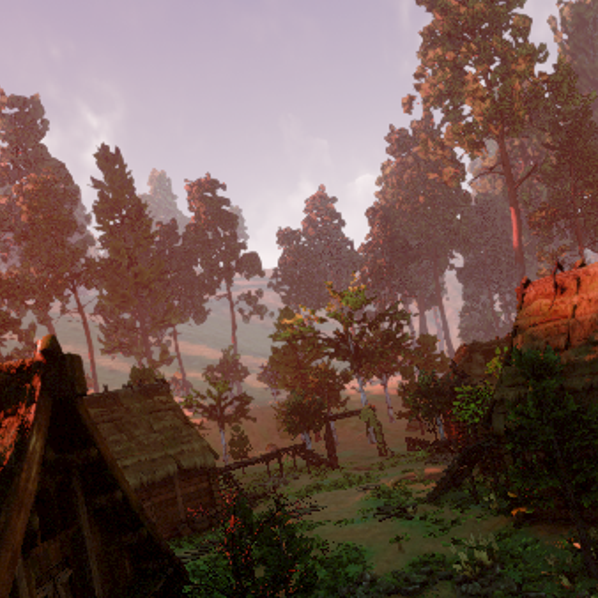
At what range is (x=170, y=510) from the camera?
26.5 m

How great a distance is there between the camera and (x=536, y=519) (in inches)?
708

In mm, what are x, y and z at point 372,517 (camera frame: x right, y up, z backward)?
(3007, -9053, -22354)

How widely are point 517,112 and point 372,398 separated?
3506 centimetres

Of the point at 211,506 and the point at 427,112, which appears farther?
the point at 427,112

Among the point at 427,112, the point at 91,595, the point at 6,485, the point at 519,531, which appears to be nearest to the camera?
the point at 6,485

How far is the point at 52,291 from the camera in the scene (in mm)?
63933

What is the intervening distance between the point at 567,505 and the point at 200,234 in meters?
65.3

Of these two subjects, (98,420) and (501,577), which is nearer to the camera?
(501,577)

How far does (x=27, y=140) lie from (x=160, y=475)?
60.0m

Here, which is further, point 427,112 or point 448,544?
point 427,112

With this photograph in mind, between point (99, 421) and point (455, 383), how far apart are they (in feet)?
67.2

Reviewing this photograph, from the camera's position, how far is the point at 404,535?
19.8 metres

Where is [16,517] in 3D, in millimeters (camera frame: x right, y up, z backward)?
(-3056, -2377, -5826)

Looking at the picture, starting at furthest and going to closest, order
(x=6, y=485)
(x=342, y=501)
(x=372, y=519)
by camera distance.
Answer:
1. (x=342, y=501)
2. (x=372, y=519)
3. (x=6, y=485)

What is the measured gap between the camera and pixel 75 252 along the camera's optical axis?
6238cm

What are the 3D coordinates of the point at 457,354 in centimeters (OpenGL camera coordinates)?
(1077, -400, -3858)

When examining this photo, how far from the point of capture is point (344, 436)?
56419 millimetres

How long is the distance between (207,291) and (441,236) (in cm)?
3232

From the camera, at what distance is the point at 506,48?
67.8m

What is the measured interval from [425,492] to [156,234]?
173 ft

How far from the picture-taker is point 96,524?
9.04 m

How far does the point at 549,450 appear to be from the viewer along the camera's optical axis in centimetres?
1579
